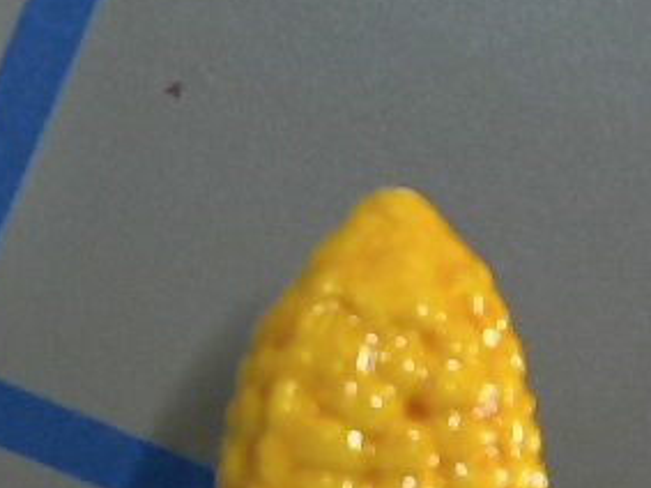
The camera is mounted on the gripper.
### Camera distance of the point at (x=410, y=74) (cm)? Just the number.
16.6

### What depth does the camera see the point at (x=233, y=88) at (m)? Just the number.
0.164

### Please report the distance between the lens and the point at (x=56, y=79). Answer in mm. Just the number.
161

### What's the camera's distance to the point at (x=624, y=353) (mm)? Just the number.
171

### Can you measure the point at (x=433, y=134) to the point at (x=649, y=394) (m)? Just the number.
0.054

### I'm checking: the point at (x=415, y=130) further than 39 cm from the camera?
No.

